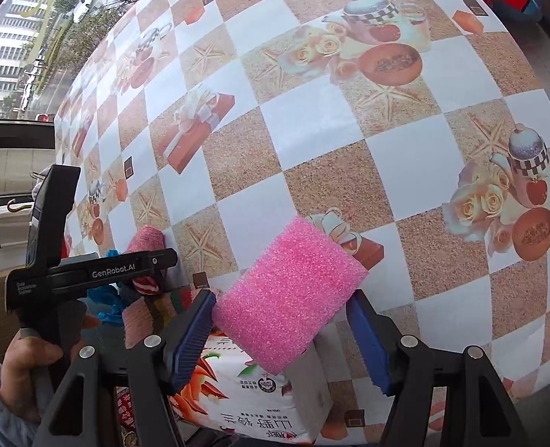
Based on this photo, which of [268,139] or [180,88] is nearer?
[268,139]

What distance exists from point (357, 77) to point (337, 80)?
0.016 metres

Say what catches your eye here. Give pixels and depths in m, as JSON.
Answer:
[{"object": "printed carton", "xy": [263, 405], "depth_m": 0.133}, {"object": "pink sponge", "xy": [288, 295], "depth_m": 0.107}]

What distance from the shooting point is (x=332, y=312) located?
0.101 metres

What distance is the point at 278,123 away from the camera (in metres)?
0.180

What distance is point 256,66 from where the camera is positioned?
7.17 inches

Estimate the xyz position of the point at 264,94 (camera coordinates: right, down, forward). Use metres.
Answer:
(-0.009, -0.108, 0.182)

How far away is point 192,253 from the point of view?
0.225 metres

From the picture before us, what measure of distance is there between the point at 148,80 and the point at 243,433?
15.62 inches

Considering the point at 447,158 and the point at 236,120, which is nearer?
the point at 447,158

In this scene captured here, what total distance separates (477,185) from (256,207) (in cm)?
17.3

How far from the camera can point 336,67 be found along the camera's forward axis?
0.514 ft

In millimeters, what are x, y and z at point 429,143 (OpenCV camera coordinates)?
(108, -57, 137)

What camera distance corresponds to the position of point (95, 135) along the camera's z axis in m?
0.295

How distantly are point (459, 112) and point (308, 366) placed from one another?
0.223 m

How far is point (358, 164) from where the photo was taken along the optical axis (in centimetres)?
16.0

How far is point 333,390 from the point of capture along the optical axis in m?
0.180
